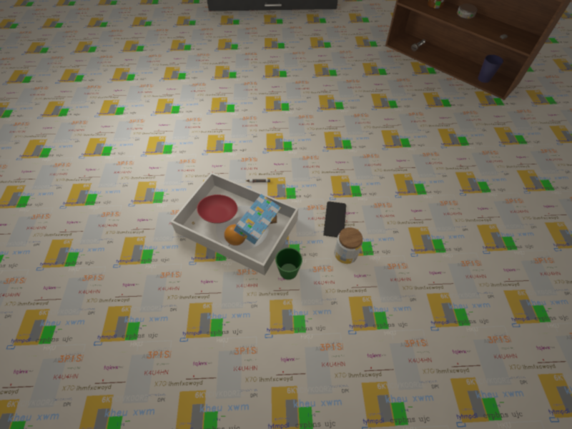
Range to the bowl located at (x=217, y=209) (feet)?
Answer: about 4.5 feet
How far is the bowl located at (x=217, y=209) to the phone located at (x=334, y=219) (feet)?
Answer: about 1.5 feet
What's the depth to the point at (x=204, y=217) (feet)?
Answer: about 4.3 feet
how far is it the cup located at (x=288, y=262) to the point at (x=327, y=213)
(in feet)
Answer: about 0.9 feet
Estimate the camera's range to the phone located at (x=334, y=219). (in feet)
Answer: about 4.5 feet
